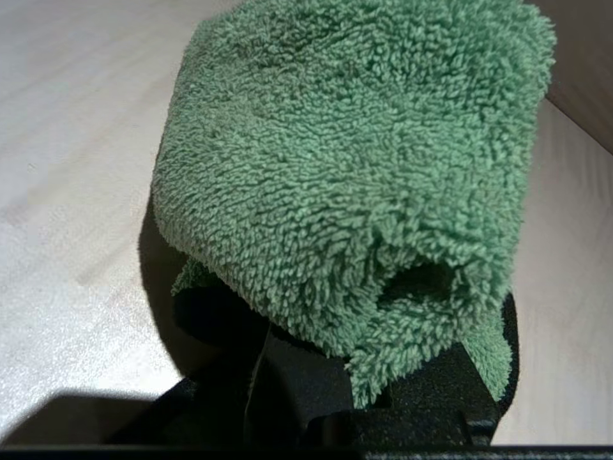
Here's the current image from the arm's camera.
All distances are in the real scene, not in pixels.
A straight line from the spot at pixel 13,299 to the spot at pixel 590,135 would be 36cm long.
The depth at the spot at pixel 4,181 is 13cm.
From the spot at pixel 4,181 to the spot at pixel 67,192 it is 2cm.
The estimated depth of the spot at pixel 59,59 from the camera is 16cm.
